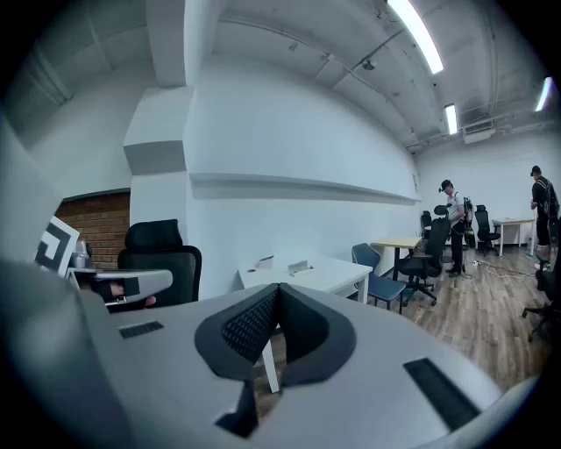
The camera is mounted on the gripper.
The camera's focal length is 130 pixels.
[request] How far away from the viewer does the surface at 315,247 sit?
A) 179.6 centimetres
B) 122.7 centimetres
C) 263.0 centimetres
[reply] B
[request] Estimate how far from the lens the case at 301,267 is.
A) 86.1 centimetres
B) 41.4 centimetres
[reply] A
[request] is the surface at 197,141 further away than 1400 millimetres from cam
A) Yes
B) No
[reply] B
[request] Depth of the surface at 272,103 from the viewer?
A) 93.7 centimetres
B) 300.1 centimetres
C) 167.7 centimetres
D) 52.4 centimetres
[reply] A
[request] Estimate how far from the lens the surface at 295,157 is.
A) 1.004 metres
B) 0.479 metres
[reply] A
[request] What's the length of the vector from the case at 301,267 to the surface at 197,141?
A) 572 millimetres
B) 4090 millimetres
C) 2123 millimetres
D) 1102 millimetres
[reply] D
